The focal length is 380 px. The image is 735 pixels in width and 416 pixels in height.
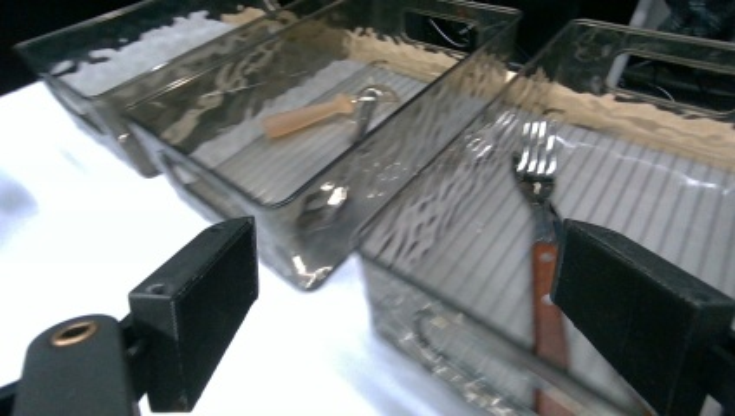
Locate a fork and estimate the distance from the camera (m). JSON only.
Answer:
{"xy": [539, 174], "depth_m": 0.273}

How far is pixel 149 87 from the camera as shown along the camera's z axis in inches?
10.85

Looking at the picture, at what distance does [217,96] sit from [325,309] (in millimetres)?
183

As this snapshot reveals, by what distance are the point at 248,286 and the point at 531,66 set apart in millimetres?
235

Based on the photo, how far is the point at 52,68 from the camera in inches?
13.62

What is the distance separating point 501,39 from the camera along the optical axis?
0.285 m

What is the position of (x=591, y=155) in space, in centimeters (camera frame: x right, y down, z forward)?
(17.0, -4.0, 28.4)

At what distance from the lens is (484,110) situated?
8.44 inches

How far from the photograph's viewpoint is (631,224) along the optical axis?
237 mm

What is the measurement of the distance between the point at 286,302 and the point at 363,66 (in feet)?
0.913

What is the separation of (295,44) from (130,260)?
0.698ft

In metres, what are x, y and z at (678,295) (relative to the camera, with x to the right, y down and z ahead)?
(0.053, 0.015, 0.064)

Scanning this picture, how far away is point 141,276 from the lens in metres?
0.243

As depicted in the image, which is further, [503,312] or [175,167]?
[175,167]

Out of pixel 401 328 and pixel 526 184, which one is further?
pixel 526 184

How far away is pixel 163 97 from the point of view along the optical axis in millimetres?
254

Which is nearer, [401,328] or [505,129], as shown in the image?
[401,328]

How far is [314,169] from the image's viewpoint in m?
0.299
